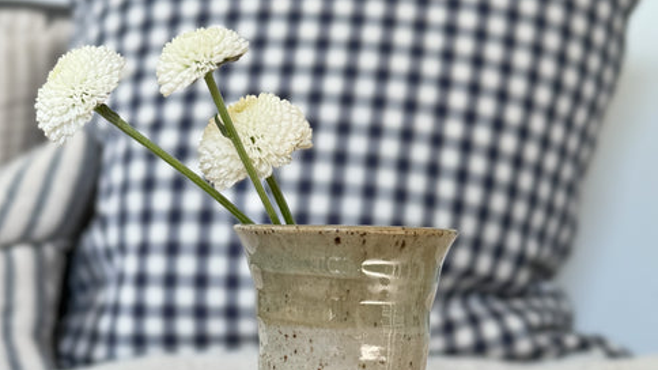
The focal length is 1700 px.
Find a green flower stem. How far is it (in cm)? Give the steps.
Pixel: (170, 161)
Endpoints: (95, 106), (252, 222)
Size in pixels = sqrt((252 - 95)^2 + (222 - 106)^2) = 195 px
Actual size ≈ 6.8 cm
Distance = focal length * actual size / size in pixels = 1700 * 6.8 / 195 = 59.3 cm
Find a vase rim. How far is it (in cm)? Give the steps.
Pixel: (343, 229)
Endpoints: (234, 226), (457, 231)
Size in pixels = sqrt((457 - 234)^2 + (231 - 226)^2) = 223 px
Actual size ≈ 7.8 cm
Distance = focal length * actual size / size in pixels = 1700 * 7.8 / 223 = 59.5 cm
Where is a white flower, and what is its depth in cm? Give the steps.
Pixel: (257, 138)
Endpoints: (200, 169), (302, 113)
Size in pixels = sqrt((302 - 200)^2 + (169 - 113)^2) = 116 px
Actual size ≈ 4.2 cm
Distance = focal length * actual size / size in pixels = 1700 * 4.2 / 116 = 61.6 cm
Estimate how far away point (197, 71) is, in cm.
58.6
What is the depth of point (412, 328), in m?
0.621
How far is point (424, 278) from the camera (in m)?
0.619
